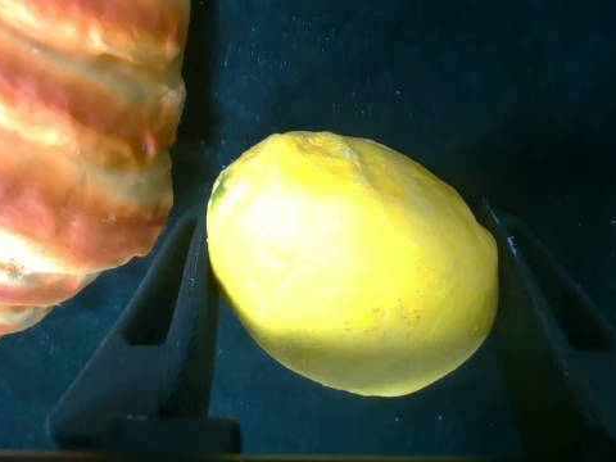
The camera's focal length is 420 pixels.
Question: For my lab report, what is the width of the lemon? Tell me briefly.
Answer: 0.059 meters, roughly.

Question: Quick one: depth of the lemon? Answer in a sentence.
Answer: It's about 0.086 meters away.

